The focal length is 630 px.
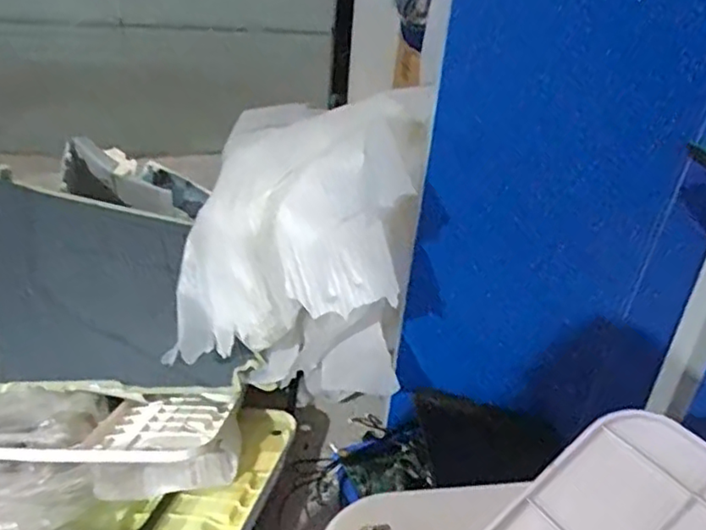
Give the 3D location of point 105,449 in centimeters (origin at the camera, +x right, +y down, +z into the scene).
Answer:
(-38.4, 28.7, 97.7)

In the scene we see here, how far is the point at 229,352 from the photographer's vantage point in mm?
1016

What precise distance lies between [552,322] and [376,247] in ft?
1.539

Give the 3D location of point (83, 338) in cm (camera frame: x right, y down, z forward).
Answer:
(-49.0, 13.3, 114.4)

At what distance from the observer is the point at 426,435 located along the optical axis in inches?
47.91

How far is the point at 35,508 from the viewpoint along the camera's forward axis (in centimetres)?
94.9

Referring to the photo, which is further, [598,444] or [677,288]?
[677,288]

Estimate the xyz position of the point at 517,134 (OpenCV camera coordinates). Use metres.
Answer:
(0.249, -0.198, 0.951)

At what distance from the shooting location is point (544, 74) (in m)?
0.904

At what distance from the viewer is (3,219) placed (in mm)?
1029

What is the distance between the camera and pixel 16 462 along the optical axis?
0.974 m

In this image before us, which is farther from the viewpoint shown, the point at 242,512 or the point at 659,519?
the point at 242,512

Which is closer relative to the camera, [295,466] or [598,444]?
[598,444]

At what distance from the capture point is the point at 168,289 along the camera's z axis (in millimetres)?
1197

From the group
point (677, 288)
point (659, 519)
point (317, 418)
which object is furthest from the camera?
point (317, 418)

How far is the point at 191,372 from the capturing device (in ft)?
3.455

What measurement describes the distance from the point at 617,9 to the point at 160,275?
0.877 metres

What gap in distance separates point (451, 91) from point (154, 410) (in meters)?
0.767

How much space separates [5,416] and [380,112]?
835 mm

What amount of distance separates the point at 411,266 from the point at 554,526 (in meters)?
0.770

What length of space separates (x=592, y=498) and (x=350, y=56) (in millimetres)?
2255

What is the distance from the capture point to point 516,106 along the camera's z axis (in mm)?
919

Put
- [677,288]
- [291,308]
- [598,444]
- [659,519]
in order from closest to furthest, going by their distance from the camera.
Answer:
[659,519]
[598,444]
[291,308]
[677,288]
